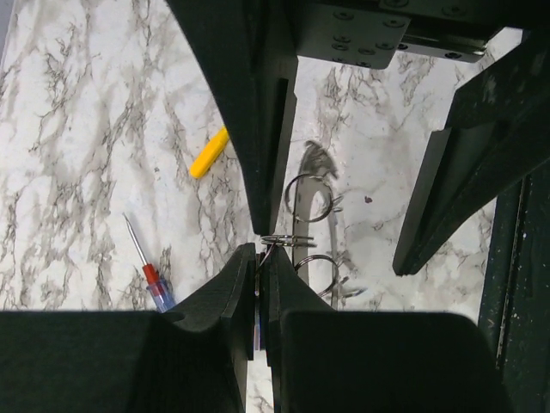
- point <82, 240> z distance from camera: 46.1 cm.
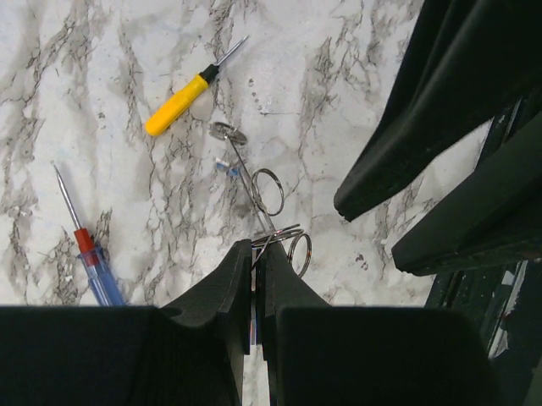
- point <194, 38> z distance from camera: 35.8 cm.
